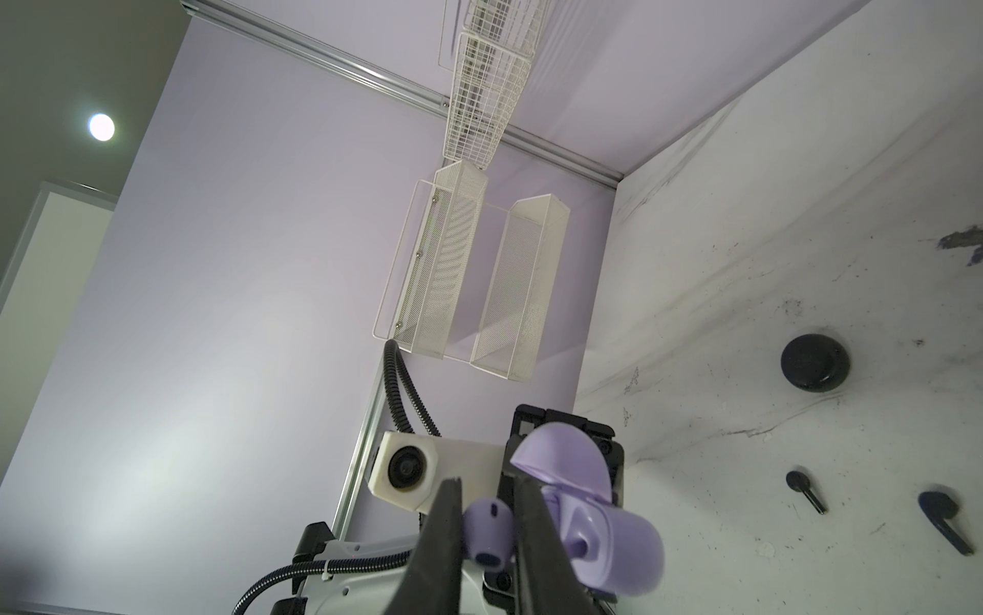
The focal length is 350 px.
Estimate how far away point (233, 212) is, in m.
0.669
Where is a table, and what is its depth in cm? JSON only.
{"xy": [745, 267], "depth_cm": 41.9}
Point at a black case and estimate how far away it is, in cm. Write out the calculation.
Location: (814, 363)
Edge pixels: (815, 333), (815, 392)
Size in the image = 392 - 333 = 59 px
Physical size ~ 5.0 cm
Depth = focal length * physical size / size in the image = 350 * 5.0 / 59 = 29.7 cm
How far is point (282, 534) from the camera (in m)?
0.630
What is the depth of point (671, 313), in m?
0.520
